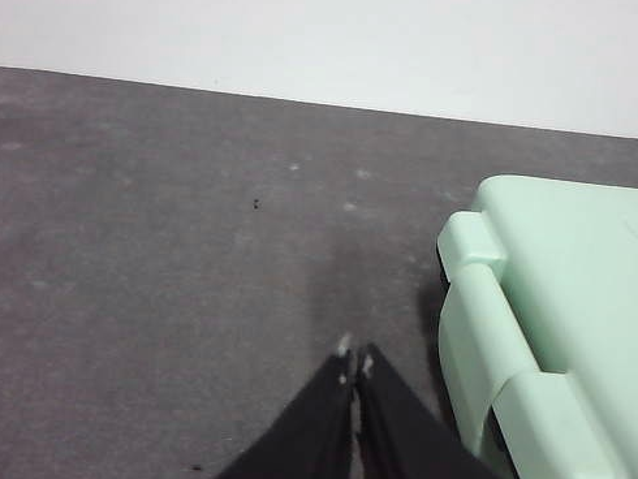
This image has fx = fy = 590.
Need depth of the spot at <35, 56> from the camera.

I'd estimate 0.675 m.

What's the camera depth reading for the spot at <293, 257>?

Its depth is about 0.408 m.

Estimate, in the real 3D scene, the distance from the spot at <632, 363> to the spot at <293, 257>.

Best guess: 0.241 m.

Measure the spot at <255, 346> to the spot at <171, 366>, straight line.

They're about 0.045 m apart.

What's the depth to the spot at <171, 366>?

Depth: 0.308 m.

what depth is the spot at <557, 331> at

The spot at <557, 331> sits about 0.229 m away.

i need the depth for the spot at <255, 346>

About 0.327 m.

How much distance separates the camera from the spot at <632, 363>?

The depth is 0.208 m.

